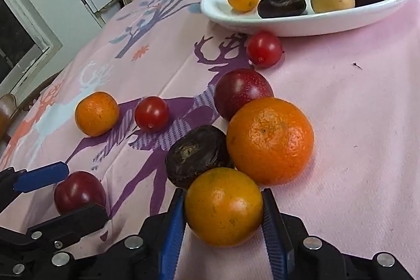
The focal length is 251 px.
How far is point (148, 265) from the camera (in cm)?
7.0
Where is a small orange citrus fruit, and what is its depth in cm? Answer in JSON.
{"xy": [224, 207], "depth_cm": 10.1}
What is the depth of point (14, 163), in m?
0.282
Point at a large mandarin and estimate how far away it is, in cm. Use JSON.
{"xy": [269, 140], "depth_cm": 11.3}
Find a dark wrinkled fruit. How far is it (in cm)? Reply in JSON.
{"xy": [197, 156], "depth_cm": 14.1}
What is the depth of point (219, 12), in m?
0.261
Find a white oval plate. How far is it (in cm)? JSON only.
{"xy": [304, 24], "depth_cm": 16.9}
